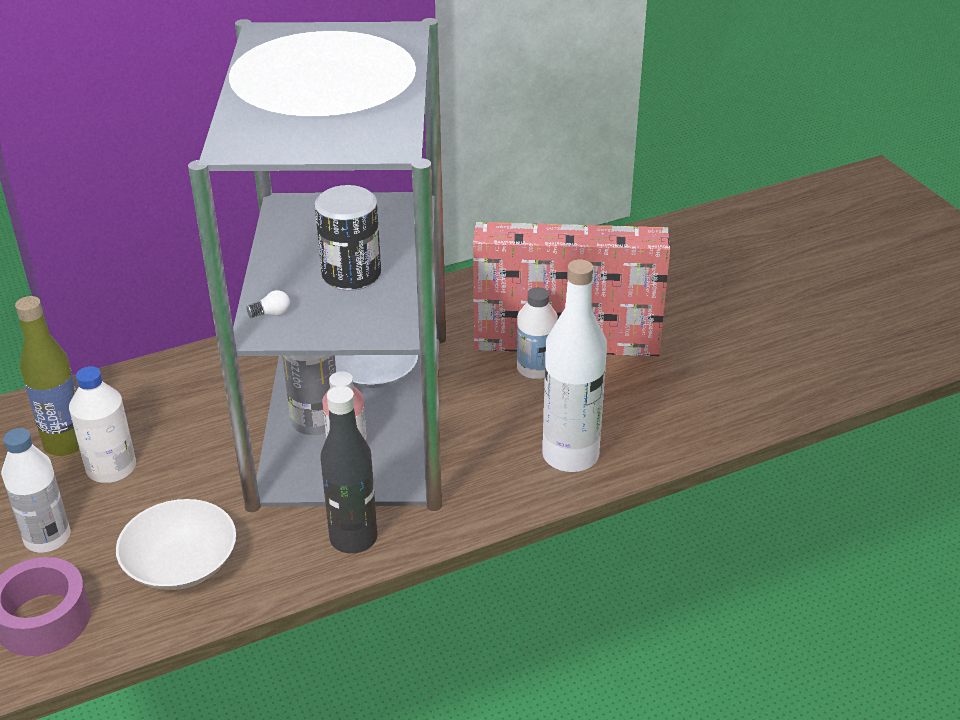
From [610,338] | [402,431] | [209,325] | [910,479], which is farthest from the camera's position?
[209,325]

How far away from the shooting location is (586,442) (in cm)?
169.6

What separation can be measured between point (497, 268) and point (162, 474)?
20.95 inches

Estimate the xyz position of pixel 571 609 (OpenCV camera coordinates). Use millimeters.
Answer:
(166, 453, 2385)

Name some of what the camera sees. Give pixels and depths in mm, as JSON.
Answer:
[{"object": "can", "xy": [348, 237], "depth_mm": 1555}, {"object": "bulb", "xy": [270, 305], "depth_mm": 1549}]

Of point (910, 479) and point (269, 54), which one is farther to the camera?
point (910, 479)

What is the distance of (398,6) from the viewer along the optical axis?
263.6 centimetres

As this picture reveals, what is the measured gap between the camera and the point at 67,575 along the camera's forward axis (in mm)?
1524

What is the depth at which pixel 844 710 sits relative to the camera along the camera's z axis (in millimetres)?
2211

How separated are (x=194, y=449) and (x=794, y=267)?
38.48 inches

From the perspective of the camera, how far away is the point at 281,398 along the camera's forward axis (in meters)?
1.830

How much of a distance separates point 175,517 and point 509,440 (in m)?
0.450

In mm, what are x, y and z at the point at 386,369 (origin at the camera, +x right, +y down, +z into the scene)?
(-133, 14, 1873)

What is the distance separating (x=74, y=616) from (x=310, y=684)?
82.5 centimetres

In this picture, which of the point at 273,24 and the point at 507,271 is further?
the point at 507,271

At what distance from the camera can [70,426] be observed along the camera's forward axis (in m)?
1.730

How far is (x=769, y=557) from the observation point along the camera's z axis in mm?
2481

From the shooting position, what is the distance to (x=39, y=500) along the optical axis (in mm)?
1567
